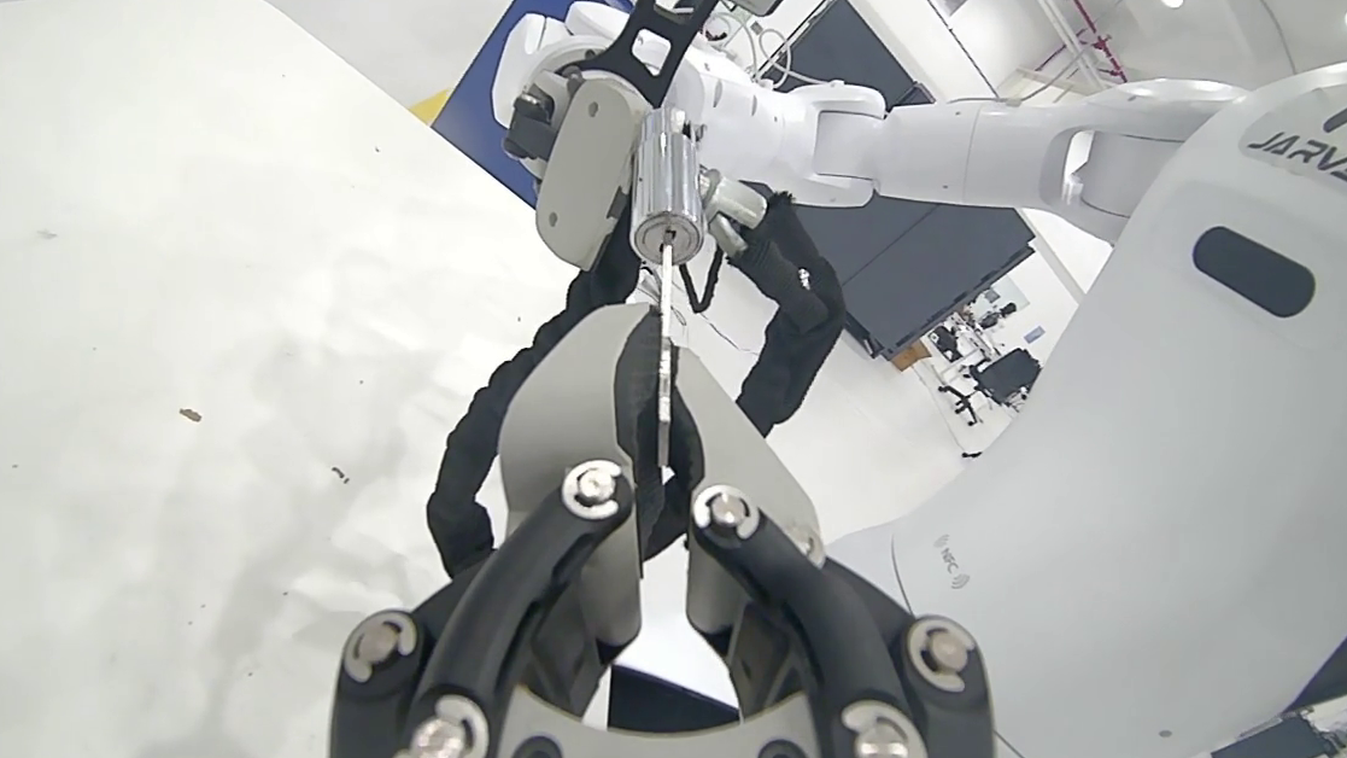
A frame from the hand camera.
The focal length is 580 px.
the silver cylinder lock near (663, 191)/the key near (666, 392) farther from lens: The silver cylinder lock.
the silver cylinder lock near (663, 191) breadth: 1.9 cm.
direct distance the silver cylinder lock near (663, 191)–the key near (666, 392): 5.8 cm.
